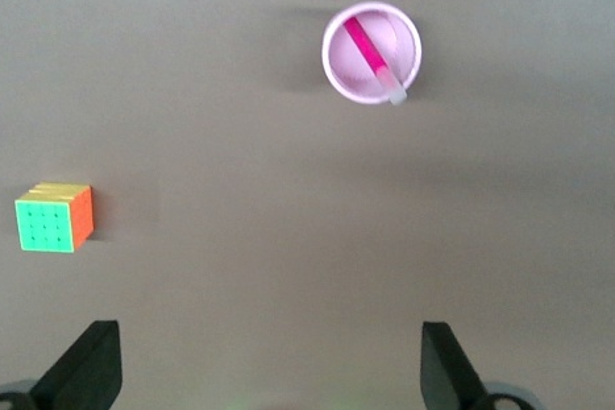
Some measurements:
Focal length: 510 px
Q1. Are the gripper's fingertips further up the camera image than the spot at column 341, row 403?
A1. Yes.

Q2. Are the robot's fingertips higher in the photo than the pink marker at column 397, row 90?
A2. No.

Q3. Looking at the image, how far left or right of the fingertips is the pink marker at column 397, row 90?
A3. Approximately 9.5 cm to the right.

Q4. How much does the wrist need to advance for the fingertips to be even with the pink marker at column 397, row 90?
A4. That'd be 31.0 cm.

